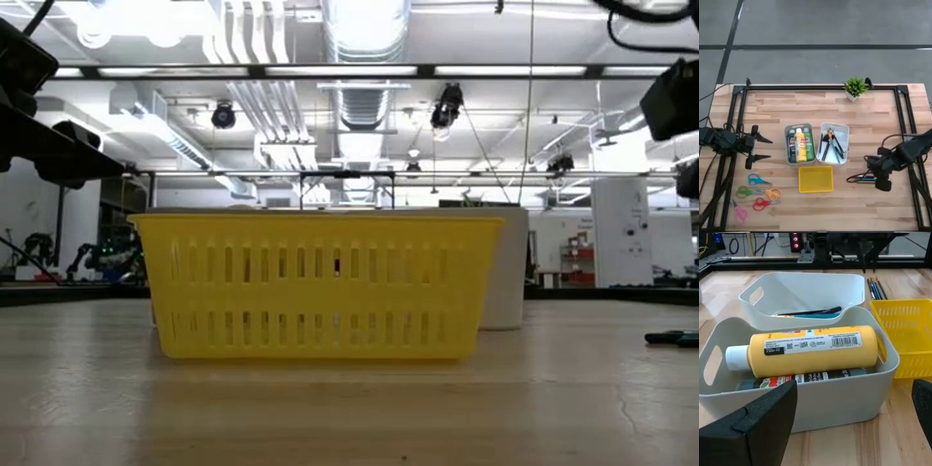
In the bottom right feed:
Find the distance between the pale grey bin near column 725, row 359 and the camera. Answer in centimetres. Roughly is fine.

25

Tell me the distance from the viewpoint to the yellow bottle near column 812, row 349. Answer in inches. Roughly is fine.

9

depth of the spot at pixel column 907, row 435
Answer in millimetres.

219

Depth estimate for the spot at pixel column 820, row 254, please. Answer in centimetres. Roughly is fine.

68

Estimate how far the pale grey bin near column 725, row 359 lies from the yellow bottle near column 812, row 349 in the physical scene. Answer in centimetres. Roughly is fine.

10

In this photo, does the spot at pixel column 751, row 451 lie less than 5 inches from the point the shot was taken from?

yes

